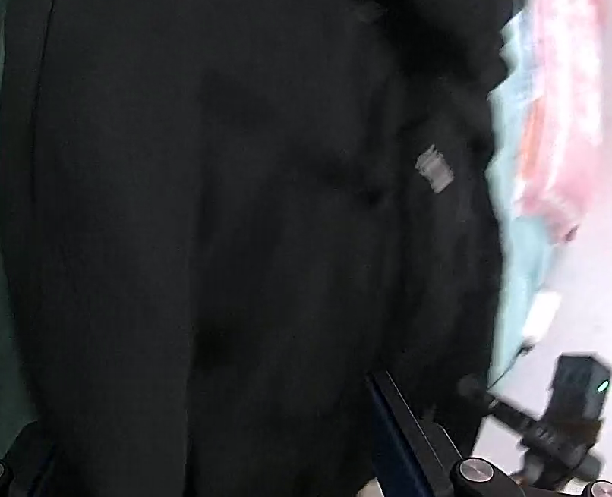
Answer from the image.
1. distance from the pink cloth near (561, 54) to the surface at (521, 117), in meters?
about 0.201 meters
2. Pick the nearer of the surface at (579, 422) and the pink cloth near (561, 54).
the surface at (579, 422)
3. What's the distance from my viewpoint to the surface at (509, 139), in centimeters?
about 74.9 centimeters
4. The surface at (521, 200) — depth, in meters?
about 0.822 meters
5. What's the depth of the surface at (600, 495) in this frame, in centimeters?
about 6.8 centimeters
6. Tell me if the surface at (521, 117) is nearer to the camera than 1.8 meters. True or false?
true
